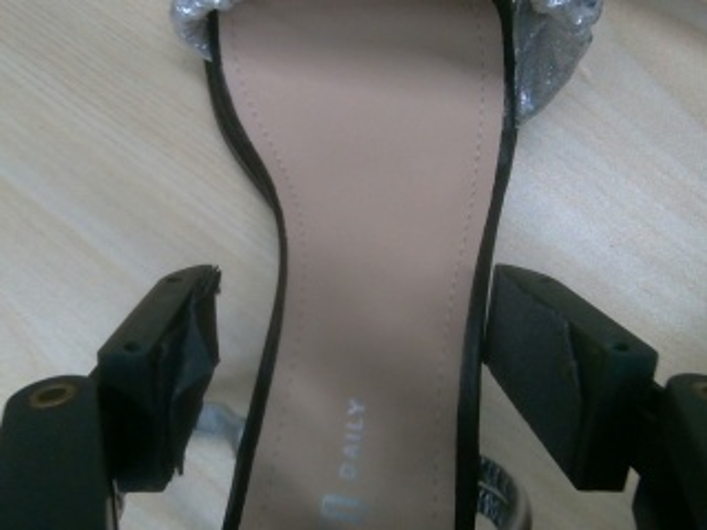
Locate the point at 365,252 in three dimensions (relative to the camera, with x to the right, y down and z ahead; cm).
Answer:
(0.3, -0.3, 12.5)

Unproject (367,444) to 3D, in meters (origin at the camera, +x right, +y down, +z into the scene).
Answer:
(0.003, 0.041, 0.110)

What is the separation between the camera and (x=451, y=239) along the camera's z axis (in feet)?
0.406

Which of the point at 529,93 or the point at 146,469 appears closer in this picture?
the point at 146,469

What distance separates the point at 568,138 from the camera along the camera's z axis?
13.8cm

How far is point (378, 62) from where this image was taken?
0.134 metres

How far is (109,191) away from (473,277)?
0.115 metres

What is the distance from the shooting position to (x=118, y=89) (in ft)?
0.478

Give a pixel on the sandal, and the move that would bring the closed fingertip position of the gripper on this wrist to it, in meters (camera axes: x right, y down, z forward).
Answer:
(372, 221), offset (0.007, -0.020, 0.015)

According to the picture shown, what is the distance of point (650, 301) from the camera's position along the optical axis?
0.137 meters

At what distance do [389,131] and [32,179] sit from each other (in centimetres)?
11.7

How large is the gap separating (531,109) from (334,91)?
0.170 ft

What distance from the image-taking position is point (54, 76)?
146 millimetres

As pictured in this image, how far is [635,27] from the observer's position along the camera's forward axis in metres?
0.137

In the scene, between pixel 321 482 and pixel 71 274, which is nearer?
pixel 321 482

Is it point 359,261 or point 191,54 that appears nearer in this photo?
point 359,261

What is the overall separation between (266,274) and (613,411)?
0.100m

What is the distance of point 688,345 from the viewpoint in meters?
0.136
